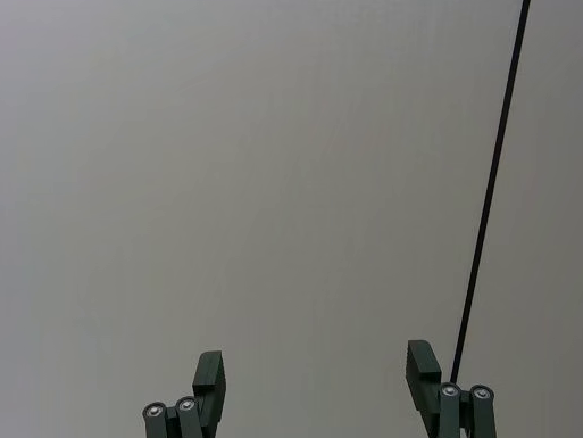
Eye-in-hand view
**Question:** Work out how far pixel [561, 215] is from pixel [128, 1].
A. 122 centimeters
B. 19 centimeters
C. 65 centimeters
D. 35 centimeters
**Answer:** D

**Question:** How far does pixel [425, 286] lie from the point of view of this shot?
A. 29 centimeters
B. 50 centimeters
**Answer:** A

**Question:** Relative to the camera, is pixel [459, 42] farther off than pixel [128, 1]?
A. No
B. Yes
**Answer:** A

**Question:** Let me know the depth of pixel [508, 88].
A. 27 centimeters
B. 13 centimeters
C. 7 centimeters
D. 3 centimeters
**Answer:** A

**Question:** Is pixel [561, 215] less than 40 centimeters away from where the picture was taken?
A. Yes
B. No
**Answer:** A

